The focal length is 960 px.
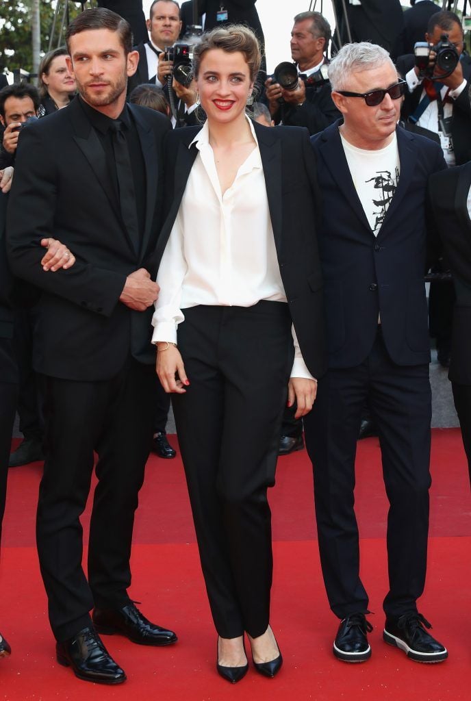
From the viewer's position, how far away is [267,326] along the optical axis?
289cm

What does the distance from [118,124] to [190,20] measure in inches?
184

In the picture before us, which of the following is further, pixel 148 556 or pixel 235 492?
pixel 148 556

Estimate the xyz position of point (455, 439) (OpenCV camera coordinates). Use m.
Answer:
(1.30, 0.53, 5.70)

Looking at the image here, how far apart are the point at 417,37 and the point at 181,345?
489 centimetres

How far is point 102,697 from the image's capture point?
2.79 m

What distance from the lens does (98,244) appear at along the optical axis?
2.91m

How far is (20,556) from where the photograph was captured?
392 centimetres

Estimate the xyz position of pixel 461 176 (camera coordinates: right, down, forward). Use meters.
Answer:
(0.68, -0.52, 2.90)

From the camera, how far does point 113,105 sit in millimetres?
2930

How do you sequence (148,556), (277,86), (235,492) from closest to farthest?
(235,492) < (148,556) < (277,86)

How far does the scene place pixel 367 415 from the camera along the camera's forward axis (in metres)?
5.77

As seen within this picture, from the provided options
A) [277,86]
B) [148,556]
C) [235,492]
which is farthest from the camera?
[277,86]

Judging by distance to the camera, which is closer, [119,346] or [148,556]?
[119,346]

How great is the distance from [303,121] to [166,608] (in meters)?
3.25

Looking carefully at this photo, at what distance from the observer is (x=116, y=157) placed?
292cm

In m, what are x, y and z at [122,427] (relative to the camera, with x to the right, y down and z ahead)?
(-0.35, 0.24, 3.03)

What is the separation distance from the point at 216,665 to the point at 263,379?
90 centimetres

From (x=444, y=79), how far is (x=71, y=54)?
334 cm

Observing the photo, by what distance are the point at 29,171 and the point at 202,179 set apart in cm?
51

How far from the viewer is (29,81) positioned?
287 inches

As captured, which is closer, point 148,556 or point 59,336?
point 59,336

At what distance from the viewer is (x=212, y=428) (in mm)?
2879
